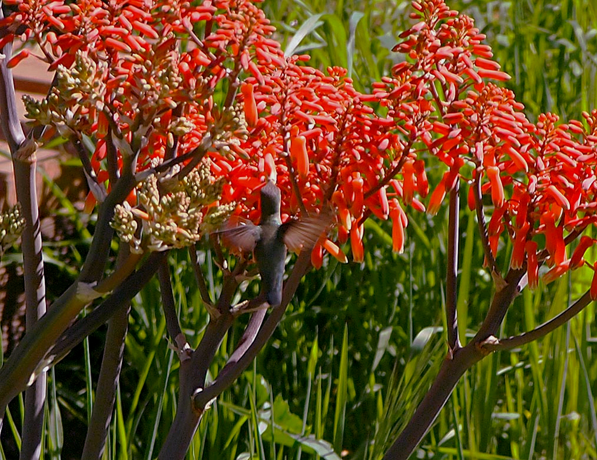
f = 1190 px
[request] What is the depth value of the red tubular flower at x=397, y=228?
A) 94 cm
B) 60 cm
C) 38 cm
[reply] A
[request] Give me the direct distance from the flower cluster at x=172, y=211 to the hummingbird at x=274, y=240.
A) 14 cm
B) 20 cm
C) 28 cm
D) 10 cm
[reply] B
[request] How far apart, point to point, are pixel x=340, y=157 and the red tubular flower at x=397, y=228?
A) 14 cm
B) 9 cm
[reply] B
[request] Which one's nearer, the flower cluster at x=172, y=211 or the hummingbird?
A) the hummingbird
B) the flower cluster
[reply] B
